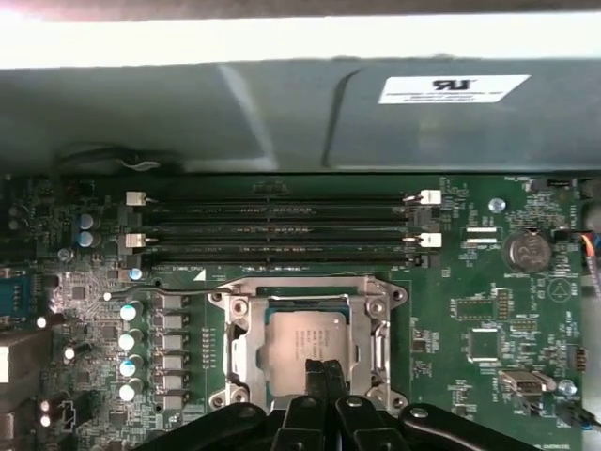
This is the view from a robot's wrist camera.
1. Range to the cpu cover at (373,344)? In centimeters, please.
It's 19 cm away.
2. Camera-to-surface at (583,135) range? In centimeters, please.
Somewhere near 13 cm.
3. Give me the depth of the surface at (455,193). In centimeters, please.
19 cm, roughly.
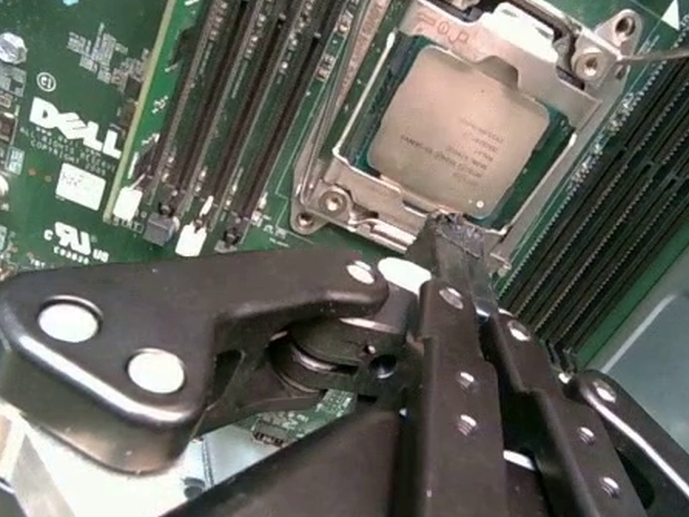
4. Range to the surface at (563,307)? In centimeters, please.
It's 21 cm away.
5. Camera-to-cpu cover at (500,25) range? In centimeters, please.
Somewhere near 16 cm.
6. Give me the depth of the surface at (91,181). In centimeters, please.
20 cm, roughly.
